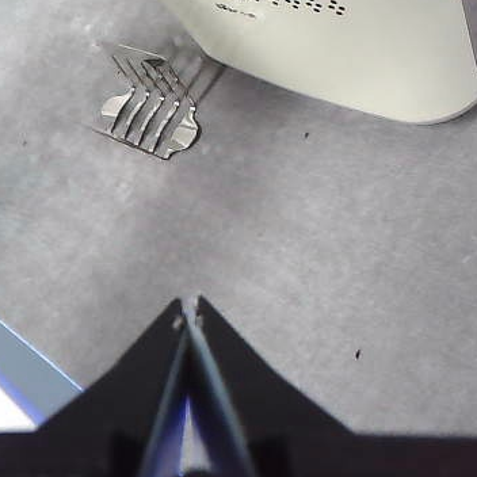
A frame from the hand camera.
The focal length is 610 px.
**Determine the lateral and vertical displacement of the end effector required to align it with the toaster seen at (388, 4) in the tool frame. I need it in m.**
0.095 m to the right / 0.051 m up.

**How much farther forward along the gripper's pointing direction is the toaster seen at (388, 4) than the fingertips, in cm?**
Roughly 20.6 cm.

